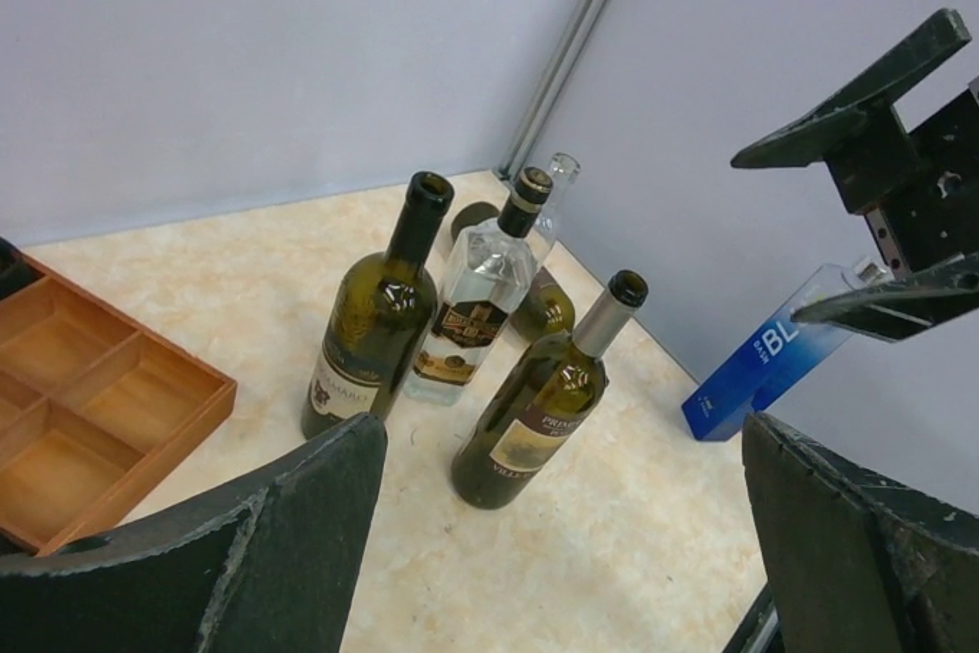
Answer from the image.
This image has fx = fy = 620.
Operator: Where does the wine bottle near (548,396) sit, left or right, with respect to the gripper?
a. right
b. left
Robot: b
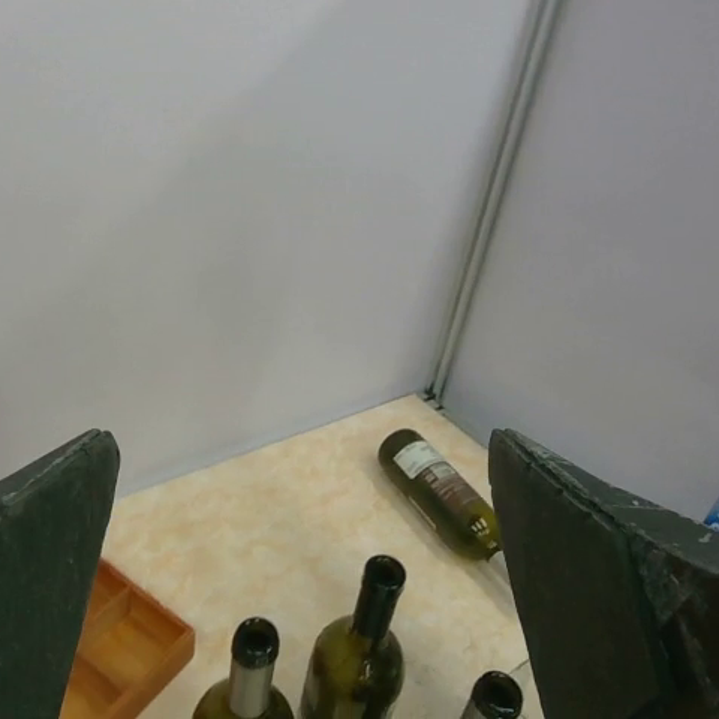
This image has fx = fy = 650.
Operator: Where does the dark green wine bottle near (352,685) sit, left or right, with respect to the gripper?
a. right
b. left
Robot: a
